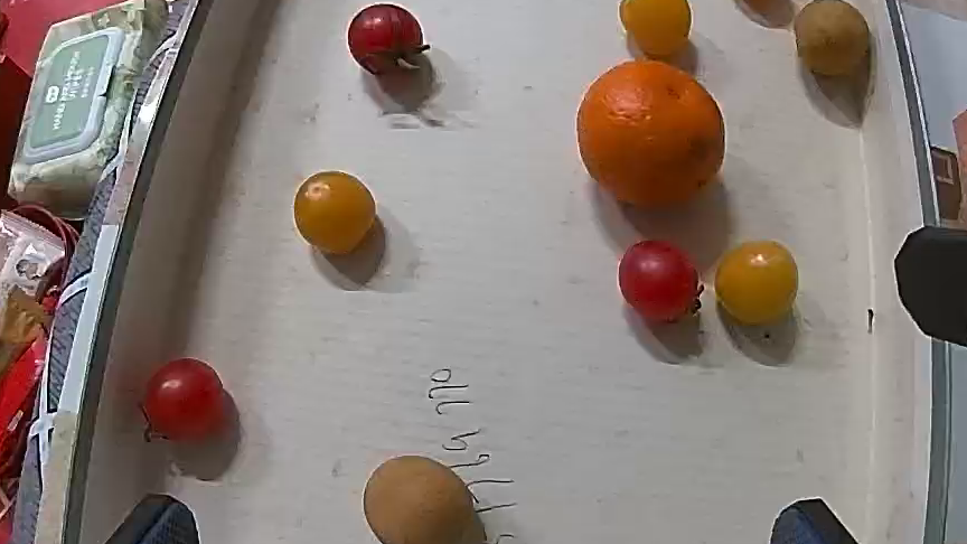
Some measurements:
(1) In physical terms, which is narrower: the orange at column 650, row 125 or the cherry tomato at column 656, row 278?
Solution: The cherry tomato
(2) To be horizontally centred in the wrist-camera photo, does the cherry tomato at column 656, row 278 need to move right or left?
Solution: Left
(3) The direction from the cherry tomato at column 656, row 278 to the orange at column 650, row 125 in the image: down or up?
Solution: Up
